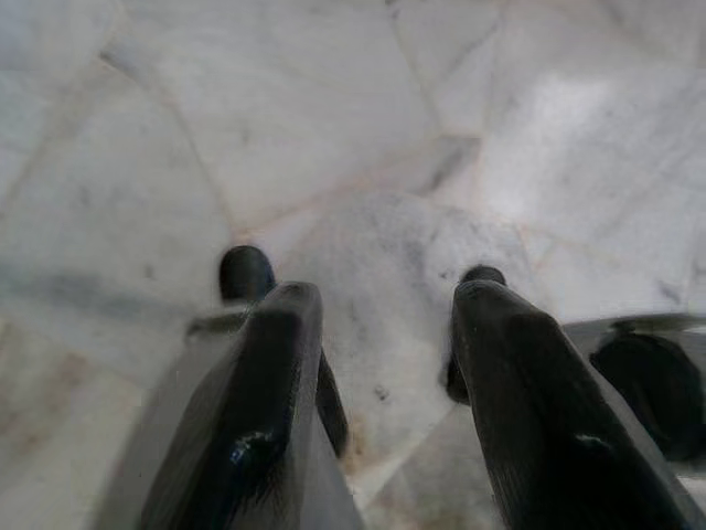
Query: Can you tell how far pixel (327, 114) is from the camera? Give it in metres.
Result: 0.612
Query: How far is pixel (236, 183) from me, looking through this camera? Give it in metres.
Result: 0.599
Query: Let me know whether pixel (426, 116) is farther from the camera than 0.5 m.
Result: Yes.
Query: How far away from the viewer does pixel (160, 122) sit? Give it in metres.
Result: 0.584
